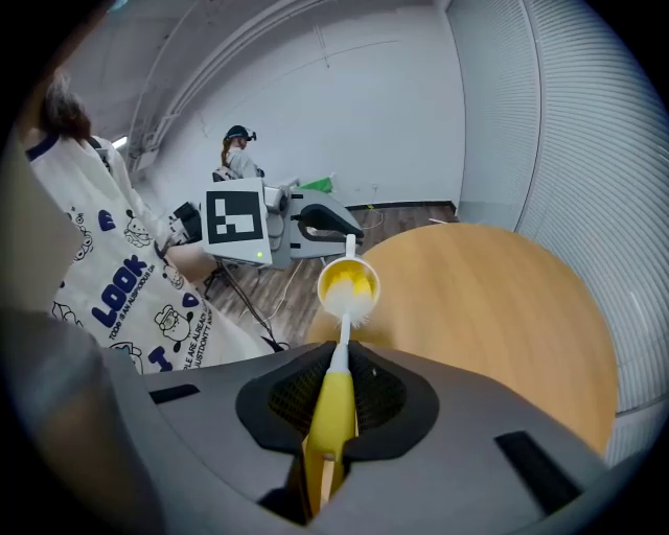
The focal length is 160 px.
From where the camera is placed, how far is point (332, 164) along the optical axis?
1.941 metres

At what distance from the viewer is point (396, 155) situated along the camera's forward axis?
5.333 ft

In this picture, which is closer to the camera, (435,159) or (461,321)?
(461,321)

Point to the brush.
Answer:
(331, 402)

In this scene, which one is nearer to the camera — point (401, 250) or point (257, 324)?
point (401, 250)

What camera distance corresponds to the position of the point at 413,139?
4.639 ft

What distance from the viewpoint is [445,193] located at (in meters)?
1.734

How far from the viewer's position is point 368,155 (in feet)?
5.695

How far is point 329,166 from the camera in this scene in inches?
77.82

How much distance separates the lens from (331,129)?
159.6 centimetres

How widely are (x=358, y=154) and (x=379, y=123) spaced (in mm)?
458

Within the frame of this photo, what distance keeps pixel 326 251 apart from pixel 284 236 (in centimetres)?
5.5

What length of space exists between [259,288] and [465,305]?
186.7 cm

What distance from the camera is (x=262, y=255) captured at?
14.9 centimetres

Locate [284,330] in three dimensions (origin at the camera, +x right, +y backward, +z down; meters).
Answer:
(-0.490, -1.268, 0.566)

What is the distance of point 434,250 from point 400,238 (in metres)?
0.128

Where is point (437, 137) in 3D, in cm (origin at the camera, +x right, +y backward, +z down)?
(104.8, -128.2, -140.3)

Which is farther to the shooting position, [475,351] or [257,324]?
[257,324]
